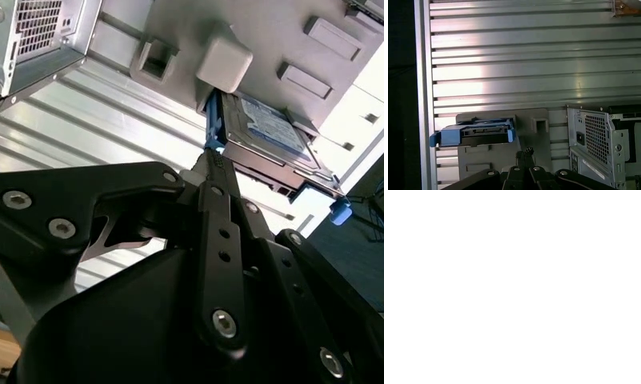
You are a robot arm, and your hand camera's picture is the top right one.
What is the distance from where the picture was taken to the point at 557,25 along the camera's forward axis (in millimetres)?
383

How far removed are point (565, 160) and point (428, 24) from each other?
46.8cm

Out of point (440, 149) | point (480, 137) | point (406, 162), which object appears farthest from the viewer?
point (406, 162)

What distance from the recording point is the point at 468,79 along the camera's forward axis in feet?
1.239

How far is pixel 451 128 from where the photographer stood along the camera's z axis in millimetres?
235

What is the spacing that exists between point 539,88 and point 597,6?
0.830 feet

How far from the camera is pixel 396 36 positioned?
1.201 m

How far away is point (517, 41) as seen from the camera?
38.1cm

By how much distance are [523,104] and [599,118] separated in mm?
174

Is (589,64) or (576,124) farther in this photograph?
(589,64)

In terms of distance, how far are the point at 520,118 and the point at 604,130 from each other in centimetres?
18.1

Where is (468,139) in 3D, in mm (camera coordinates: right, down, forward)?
(-63, 59, 220)

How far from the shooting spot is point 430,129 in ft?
1.221

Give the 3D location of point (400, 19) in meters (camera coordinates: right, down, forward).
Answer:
(-0.888, -0.610, 1.213)

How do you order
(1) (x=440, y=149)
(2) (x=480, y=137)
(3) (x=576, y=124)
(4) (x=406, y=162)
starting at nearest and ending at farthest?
(2) (x=480, y=137) < (3) (x=576, y=124) < (1) (x=440, y=149) < (4) (x=406, y=162)

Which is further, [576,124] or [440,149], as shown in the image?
[440,149]

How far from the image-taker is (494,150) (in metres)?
0.362

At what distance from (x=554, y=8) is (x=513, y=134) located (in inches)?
13.14

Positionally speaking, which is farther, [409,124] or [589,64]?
[409,124]

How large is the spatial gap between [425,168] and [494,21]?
38.8 cm

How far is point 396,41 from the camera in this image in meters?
1.197

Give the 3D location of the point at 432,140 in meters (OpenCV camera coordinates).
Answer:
(-0.110, 0.059, 0.209)

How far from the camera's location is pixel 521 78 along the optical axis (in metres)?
0.379
